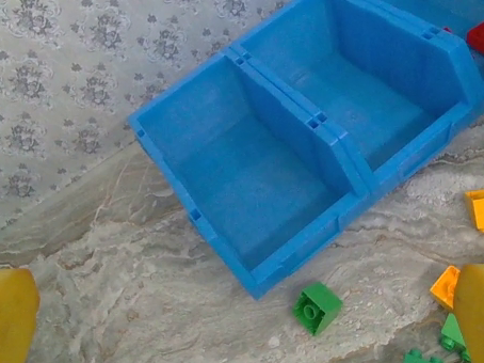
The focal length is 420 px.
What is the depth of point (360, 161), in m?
0.400
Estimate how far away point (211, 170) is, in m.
0.549
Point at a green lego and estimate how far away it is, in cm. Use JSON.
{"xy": [319, 305], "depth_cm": 38.5}
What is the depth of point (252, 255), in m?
0.466
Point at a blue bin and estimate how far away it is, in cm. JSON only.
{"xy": [340, 95], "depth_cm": 55.4}
